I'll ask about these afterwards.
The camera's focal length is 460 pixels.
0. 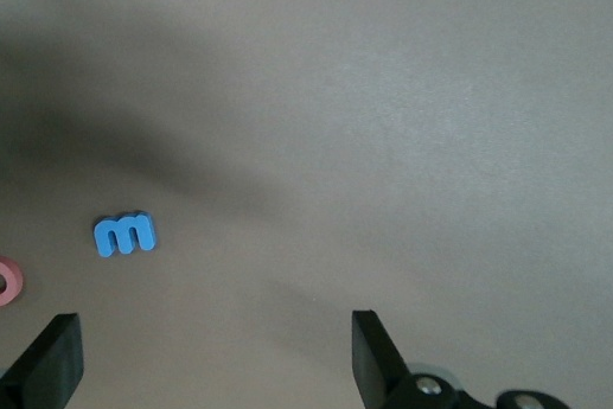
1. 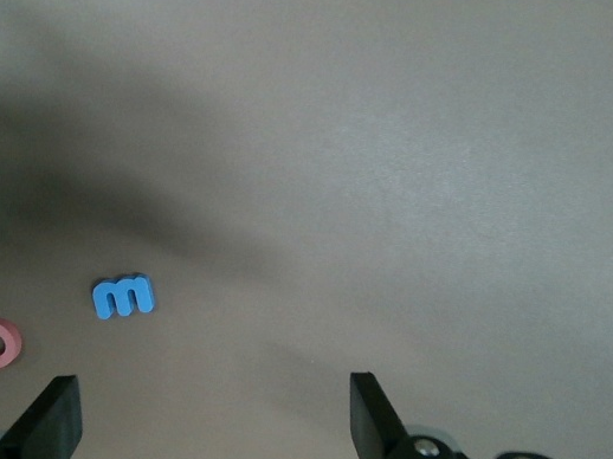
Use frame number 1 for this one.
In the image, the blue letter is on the left.
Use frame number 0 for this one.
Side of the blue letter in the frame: left.
